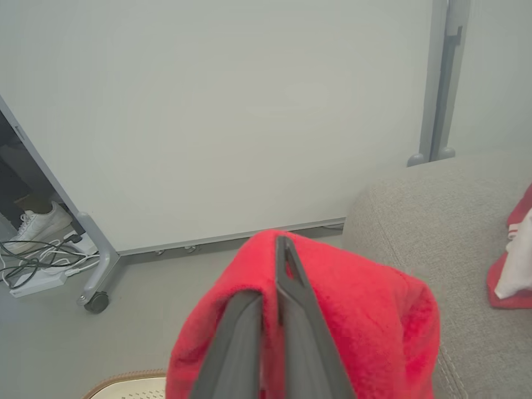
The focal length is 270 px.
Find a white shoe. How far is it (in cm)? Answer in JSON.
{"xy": [41, 225], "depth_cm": 124.7}
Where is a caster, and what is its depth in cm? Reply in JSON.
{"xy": [98, 303], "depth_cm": 79.7}
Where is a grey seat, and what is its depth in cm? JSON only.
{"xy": [425, 222], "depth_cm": 31.7}
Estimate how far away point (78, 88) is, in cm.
60.1
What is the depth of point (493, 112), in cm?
63.1
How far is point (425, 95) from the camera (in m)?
0.61
